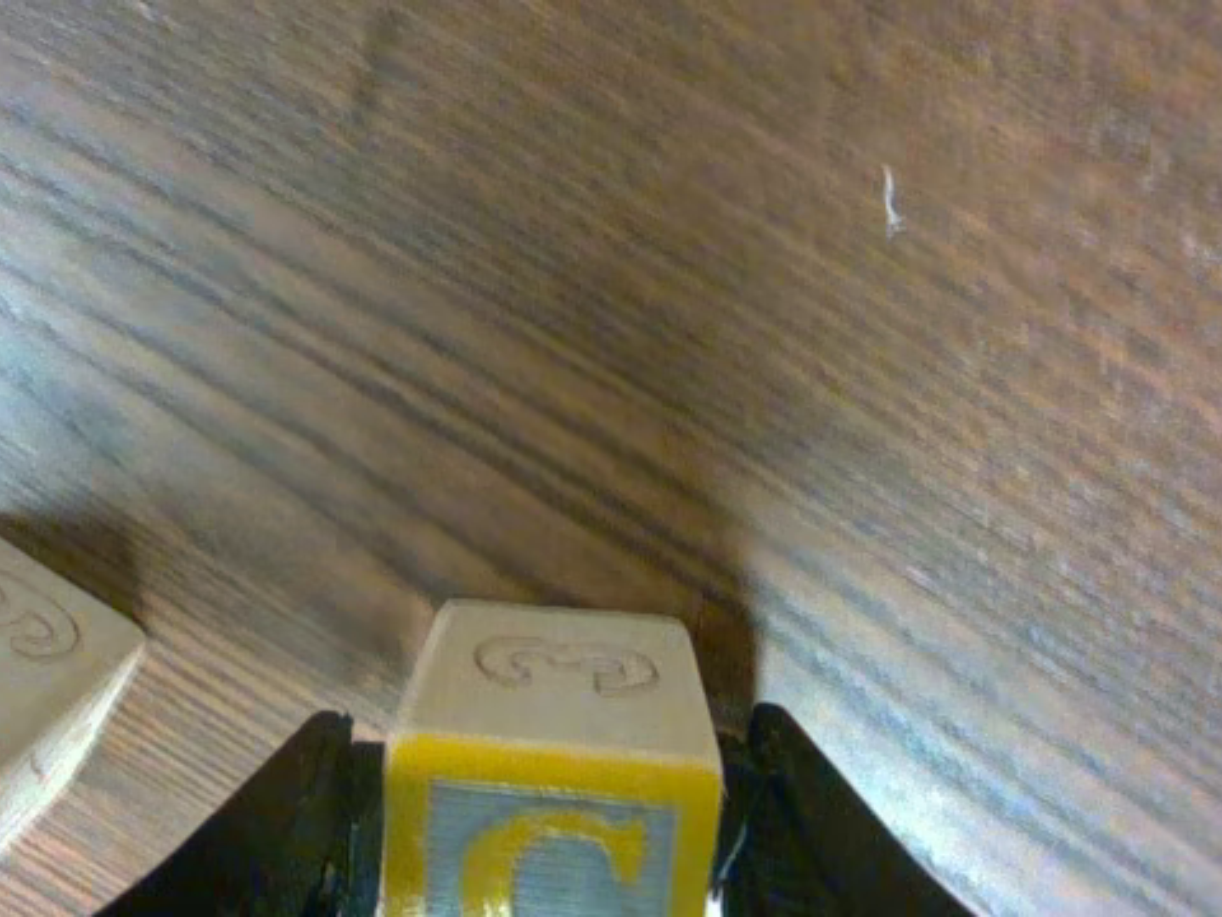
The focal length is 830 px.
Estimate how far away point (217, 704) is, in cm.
10.9
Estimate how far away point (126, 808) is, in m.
0.115
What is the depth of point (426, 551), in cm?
10.1
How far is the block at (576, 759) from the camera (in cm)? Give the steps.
Real size: about 3.0 cm
Edge pixels: (388, 759), (719, 759)
Size in the image = 719 - 388 = 331 px
Depth = focal length * real size / size in the image = 830 * 3.0 / 331 = 7.5 cm
